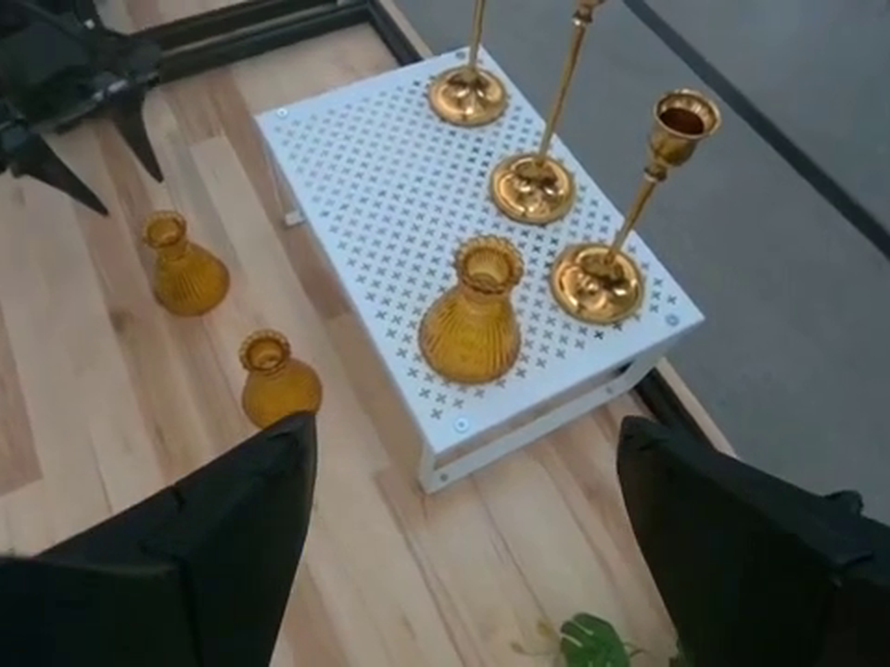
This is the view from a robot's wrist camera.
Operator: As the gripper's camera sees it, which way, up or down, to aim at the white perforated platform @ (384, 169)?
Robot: up
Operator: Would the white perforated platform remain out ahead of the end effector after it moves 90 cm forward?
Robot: No
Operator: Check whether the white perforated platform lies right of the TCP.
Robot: No
